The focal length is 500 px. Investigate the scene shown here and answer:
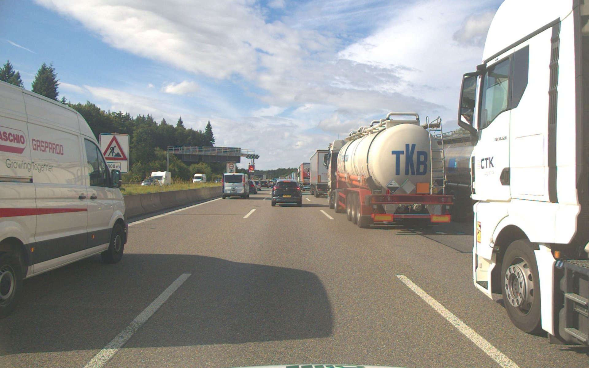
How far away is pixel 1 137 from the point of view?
5344 mm

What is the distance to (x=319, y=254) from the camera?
1034 centimetres

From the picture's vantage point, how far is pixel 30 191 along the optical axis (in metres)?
5.80

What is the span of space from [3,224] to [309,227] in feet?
37.7

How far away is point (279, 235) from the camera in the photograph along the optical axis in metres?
13.8

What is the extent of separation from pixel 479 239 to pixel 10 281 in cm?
554

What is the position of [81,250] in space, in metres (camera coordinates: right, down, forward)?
(-3.18, 0.96, 7.22)

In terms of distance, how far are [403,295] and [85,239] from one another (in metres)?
4.70

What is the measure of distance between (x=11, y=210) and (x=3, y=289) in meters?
0.80

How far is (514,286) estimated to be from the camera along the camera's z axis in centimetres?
542

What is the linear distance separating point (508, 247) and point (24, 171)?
5.70 meters

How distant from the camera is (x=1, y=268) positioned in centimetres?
518

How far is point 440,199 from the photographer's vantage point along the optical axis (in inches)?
567

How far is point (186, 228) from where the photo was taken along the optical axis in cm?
1567

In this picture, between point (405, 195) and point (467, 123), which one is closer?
point (467, 123)

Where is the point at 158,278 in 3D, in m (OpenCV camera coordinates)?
(-2.20, 1.46, 7.73)

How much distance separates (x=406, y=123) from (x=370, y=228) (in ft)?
11.1

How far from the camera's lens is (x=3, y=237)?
5.25 meters

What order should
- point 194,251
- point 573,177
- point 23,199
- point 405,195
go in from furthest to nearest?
1. point 405,195
2. point 194,251
3. point 23,199
4. point 573,177

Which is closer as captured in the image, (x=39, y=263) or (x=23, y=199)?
(x=23, y=199)

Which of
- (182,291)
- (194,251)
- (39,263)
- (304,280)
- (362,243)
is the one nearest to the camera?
(39,263)

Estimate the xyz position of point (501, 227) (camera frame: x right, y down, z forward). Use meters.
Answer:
(2.36, 0.52, 5.77)
